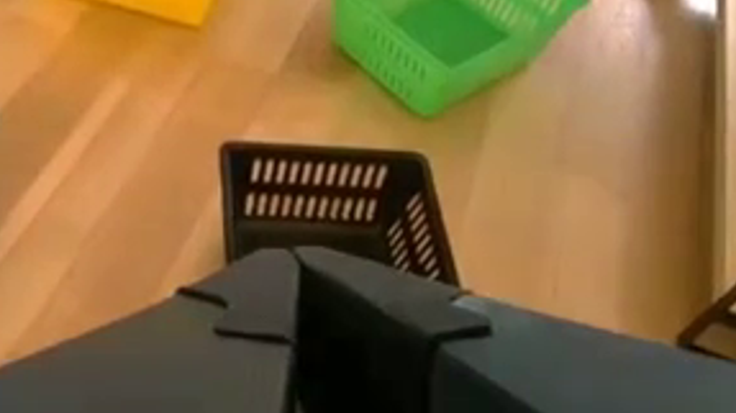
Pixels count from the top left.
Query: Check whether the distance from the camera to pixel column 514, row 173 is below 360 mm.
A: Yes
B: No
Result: B
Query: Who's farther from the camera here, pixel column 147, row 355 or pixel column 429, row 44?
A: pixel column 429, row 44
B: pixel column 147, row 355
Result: A
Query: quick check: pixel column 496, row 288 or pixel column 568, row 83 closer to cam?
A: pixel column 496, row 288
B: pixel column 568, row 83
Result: A
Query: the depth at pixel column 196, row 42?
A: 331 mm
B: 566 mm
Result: B
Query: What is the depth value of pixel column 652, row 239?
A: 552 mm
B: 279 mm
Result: A
